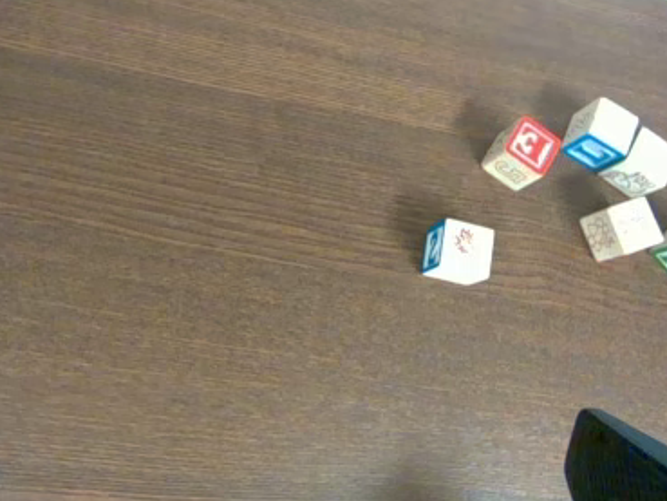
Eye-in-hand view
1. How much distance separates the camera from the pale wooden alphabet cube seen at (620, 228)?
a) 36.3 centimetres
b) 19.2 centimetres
a)
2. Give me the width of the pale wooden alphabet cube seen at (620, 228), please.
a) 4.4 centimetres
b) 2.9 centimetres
b)
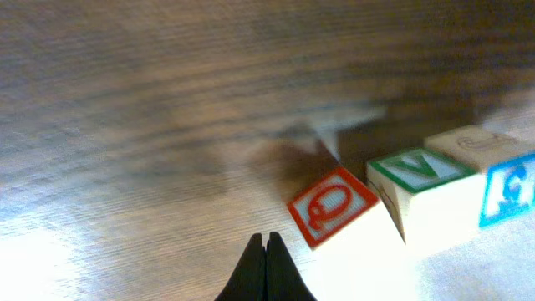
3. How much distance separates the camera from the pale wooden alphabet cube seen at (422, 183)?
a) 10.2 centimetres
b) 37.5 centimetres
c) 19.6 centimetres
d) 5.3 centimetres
a)
